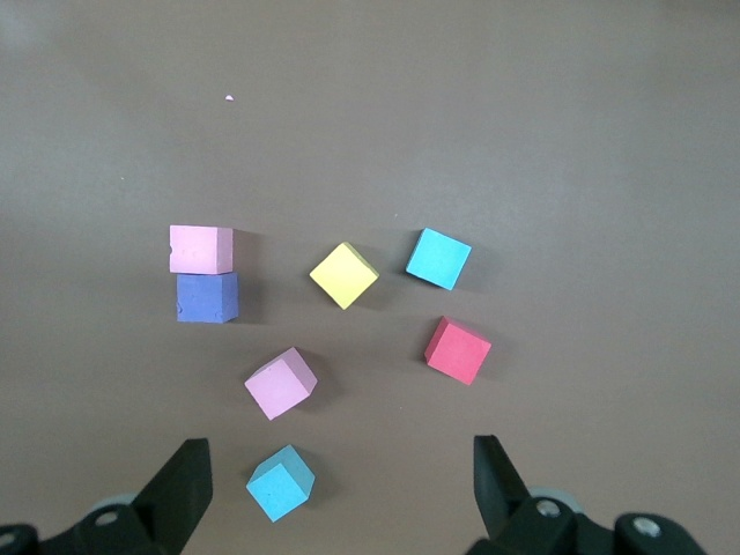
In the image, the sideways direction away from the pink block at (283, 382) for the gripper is right.
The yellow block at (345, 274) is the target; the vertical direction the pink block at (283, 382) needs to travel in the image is up.
